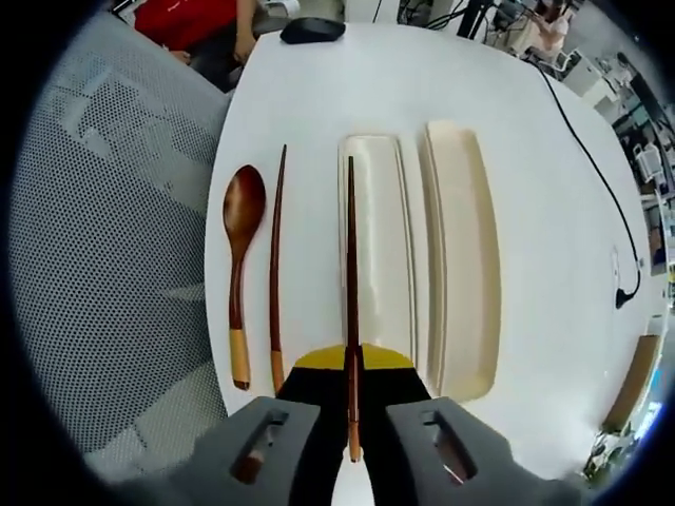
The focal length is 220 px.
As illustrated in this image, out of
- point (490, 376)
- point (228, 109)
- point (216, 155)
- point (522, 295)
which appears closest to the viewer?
point (490, 376)

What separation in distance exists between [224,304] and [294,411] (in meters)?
0.135

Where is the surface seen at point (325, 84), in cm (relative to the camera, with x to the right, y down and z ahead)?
(-2.7, -18.3, 20.5)

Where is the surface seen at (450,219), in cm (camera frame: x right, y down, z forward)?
(8.4, -2.2, 17.1)

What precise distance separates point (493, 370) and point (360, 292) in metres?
0.130

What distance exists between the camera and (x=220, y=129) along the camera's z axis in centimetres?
20.4

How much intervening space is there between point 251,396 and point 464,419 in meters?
0.173

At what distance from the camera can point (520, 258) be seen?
0.169 metres

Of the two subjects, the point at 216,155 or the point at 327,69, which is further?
the point at 327,69

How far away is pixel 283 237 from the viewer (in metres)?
0.172

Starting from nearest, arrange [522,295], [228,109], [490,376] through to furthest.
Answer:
[490,376] → [522,295] → [228,109]

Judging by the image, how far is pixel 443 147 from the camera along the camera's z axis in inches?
7.24

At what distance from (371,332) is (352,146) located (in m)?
0.158

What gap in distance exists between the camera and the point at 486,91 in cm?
21.2

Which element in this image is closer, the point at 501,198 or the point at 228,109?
the point at 501,198

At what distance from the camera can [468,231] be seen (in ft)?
0.551

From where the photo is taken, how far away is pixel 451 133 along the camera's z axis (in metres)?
0.184

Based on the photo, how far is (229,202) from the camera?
0.164 m

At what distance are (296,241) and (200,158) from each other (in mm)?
146

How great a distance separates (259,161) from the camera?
0.607 feet

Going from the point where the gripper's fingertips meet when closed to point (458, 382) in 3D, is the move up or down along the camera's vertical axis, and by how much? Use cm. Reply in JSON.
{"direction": "down", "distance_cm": 5.9}

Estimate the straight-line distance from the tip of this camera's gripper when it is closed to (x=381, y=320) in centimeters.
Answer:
3.5

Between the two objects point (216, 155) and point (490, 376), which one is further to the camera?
point (216, 155)

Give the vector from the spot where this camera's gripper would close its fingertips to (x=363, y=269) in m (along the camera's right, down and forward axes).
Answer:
(0.000, -0.038, 0.040)

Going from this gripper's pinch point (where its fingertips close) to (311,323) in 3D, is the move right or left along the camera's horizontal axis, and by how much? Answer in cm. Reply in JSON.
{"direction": "left", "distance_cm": 3.9}

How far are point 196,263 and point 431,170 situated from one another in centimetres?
23.8

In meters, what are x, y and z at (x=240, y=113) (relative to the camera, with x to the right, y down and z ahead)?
(-0.122, -0.150, 0.198)
